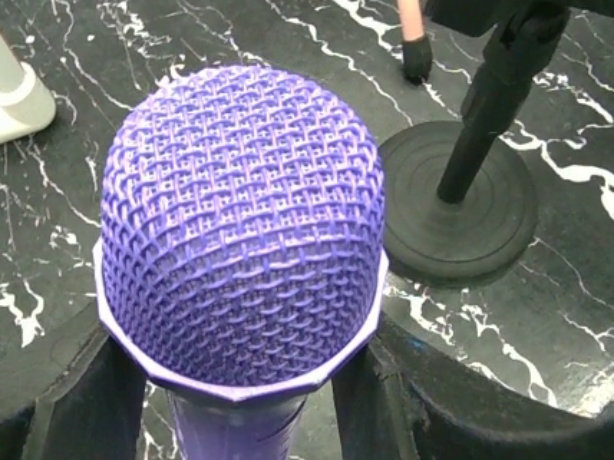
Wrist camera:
The camera depth at point <444, 204> is 38.2 cm.
From where the picture was taken, point <507, 280> is about 38.7 cm away.
In terms of distance to the camera, between point <211, 181> and point <580, 45> the larger belongs to point <580, 45>.
In this image, the depth of point <267, 245> is roughly 8.6 cm.
In camera coordinates, point <509, 285> has a depth of 38.5 cm.
As far as I can tell, point <432, 85> is 43.5 cm from the camera.
